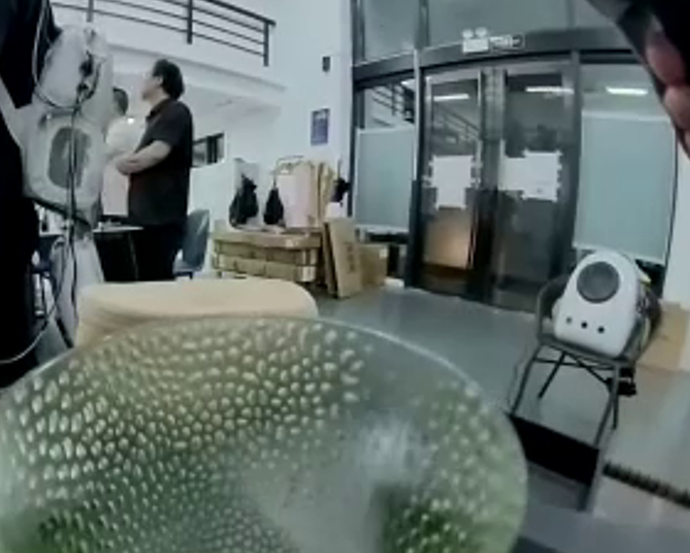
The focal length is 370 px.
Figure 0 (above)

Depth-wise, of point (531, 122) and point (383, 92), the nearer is point (531, 122).
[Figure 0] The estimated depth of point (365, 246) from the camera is 14.9 feet.
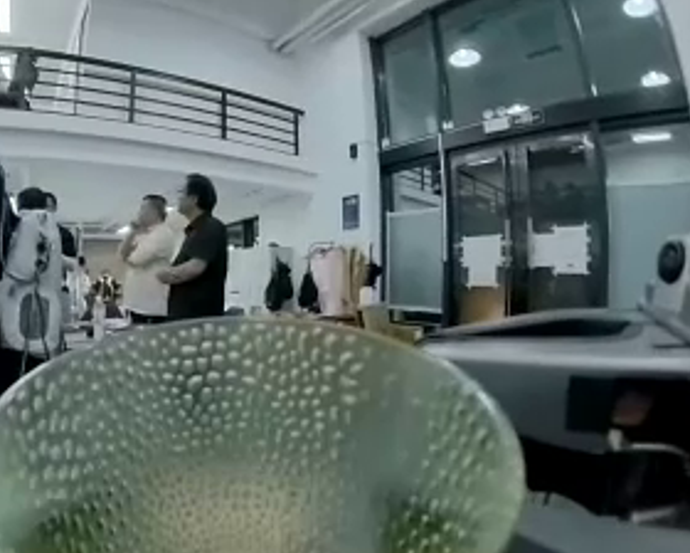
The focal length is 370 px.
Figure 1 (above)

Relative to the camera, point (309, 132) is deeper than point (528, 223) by 5.3 feet.
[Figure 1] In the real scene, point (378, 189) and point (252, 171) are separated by 5.5 feet, point to point.
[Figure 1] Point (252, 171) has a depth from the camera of 15.7 feet.
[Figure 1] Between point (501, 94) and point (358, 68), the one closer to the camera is point (501, 94).
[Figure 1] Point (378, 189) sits 16.6 feet from the camera.
